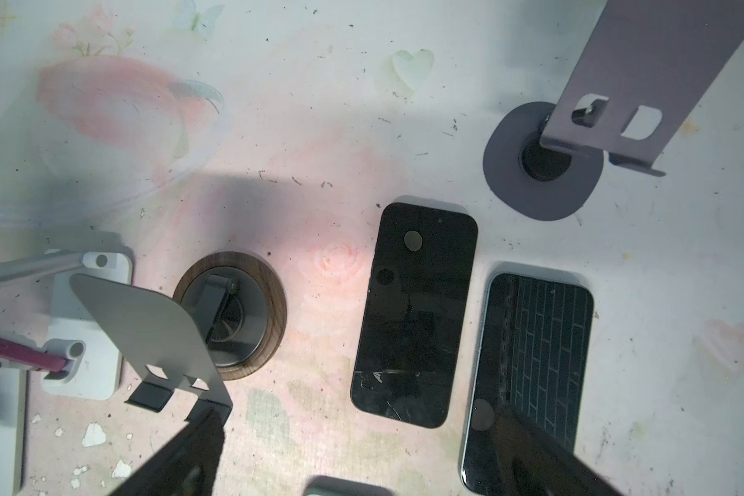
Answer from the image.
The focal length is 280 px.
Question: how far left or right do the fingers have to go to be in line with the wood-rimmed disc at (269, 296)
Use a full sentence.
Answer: With respect to the gripper tips, the lateral displacement of the wood-rimmed disc at (269, 296) is 0.064 metres left.

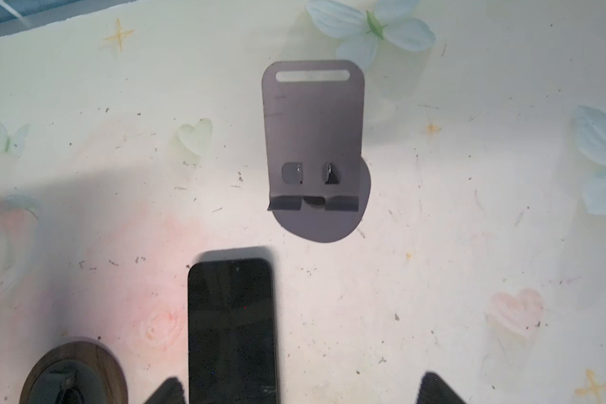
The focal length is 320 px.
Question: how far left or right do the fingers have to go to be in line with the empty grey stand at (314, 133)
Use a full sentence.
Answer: With respect to the gripper tips, the lateral displacement of the empty grey stand at (314, 133) is 0.012 metres right.

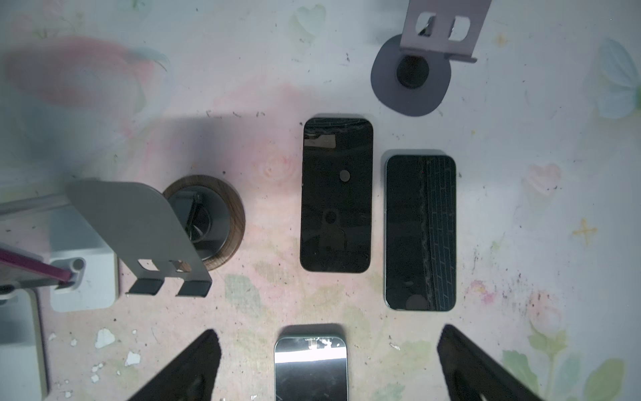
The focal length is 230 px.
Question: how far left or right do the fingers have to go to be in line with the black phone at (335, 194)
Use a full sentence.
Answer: With respect to the gripper tips, the lateral displacement of the black phone at (335, 194) is 0.011 metres right.

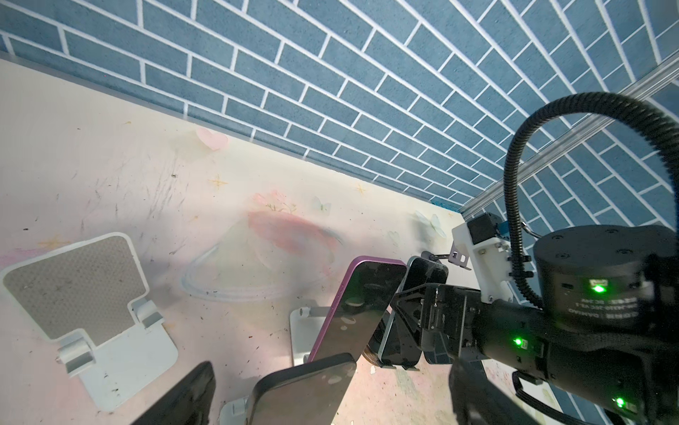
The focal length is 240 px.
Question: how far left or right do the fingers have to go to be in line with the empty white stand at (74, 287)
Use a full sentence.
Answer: With respect to the gripper tips, the lateral displacement of the empty white stand at (74, 287) is 0.182 metres left.

